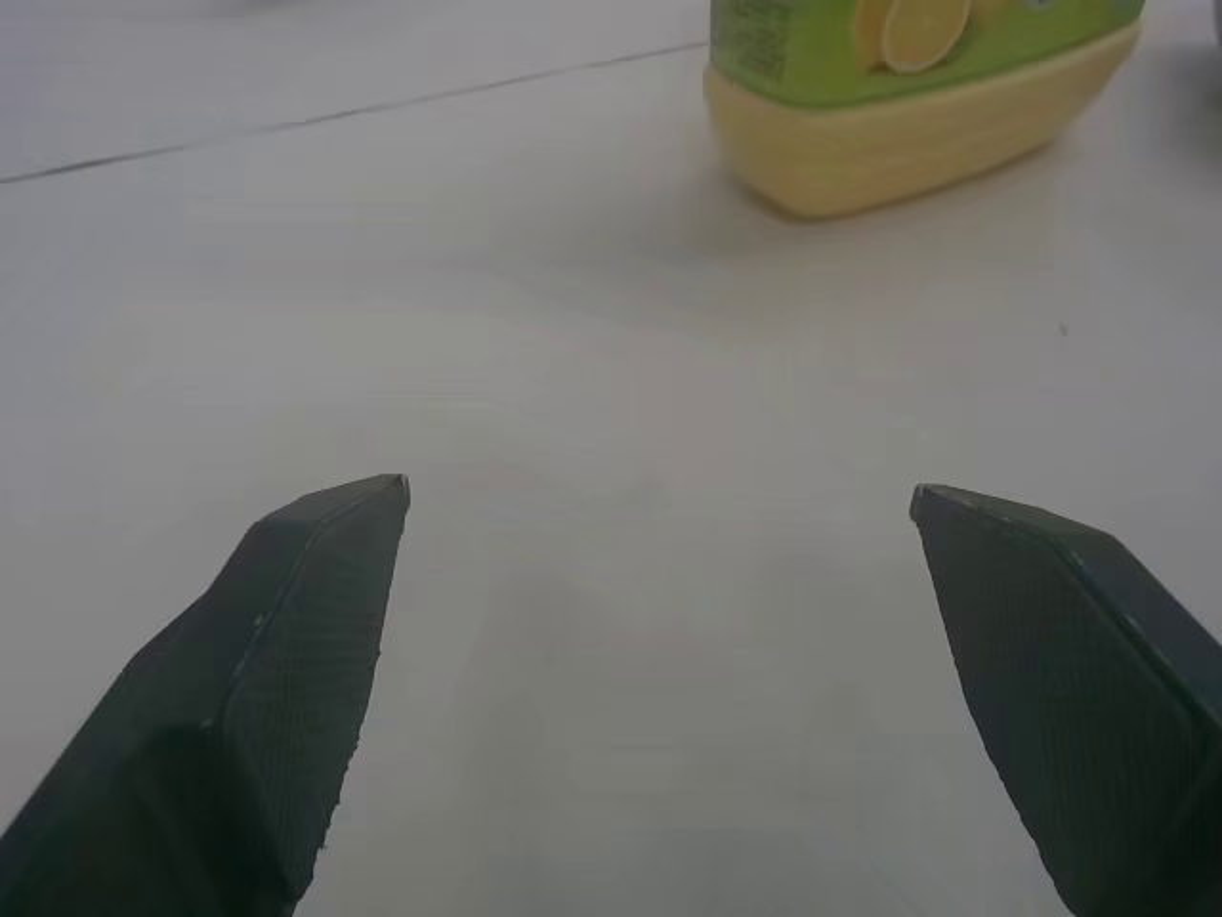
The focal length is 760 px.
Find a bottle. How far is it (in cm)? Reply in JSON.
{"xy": [850, 106], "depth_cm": 18.7}
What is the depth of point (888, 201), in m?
0.22
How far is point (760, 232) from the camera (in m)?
0.22
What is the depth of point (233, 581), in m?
0.07
